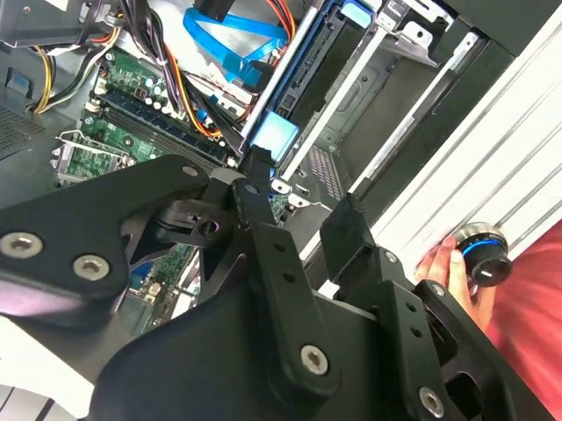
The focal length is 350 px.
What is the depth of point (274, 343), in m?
0.063
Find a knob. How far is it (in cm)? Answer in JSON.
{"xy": [483, 246], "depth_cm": 41.2}
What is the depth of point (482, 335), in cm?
10.1
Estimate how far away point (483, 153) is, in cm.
38.6
